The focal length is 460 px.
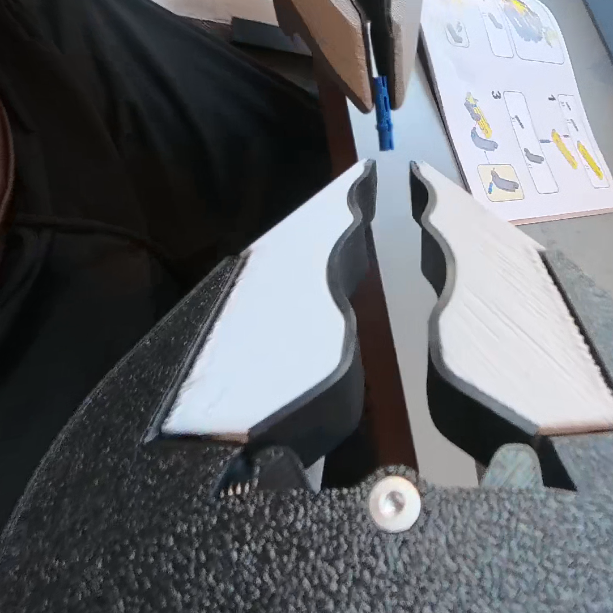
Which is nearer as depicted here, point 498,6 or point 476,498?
point 476,498

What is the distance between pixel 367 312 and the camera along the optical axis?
0.209 m

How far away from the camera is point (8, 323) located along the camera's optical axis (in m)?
0.239

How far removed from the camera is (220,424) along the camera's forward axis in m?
0.072

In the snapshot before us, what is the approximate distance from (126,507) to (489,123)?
25.1 centimetres

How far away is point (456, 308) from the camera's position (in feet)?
0.265

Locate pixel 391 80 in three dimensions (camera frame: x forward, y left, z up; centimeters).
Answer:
(13.3, -2.7, 7.2)

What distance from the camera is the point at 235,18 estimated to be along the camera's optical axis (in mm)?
990

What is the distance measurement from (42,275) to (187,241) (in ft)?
0.303

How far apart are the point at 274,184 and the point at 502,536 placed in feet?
1.053

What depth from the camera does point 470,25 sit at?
9.65 inches

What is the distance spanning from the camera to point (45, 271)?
0.258m

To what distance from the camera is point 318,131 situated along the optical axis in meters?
0.358

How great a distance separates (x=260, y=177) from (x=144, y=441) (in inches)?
11.49

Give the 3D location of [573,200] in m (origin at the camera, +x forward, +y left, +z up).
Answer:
(0.247, -0.164, 0.064)

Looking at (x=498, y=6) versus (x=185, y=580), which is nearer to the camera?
(x=185, y=580)

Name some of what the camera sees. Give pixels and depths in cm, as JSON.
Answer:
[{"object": "instruction booklet", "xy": [519, 104], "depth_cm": 25.0}, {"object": "small blue pin", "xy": [383, 114], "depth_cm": 13.6}]
